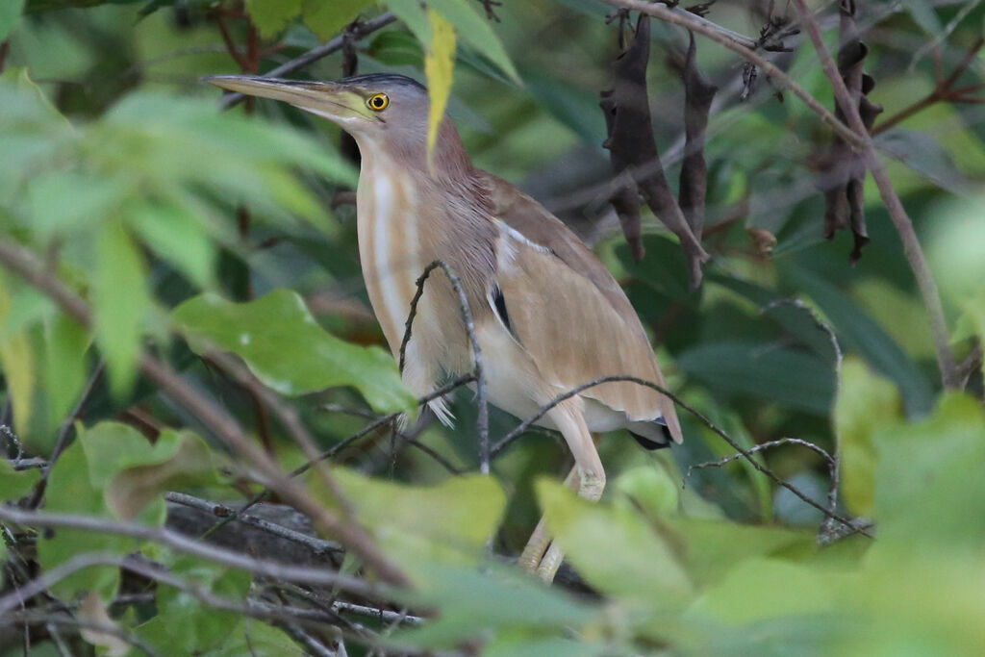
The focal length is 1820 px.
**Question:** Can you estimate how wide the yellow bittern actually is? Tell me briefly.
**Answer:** Roughly 9.0cm.

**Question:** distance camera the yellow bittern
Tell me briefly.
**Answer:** Depth: 77.6cm.

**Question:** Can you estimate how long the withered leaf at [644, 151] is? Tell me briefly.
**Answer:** It's 10.5cm long.

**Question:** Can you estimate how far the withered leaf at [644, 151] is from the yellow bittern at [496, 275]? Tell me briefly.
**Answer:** That's roughly 10.5cm.

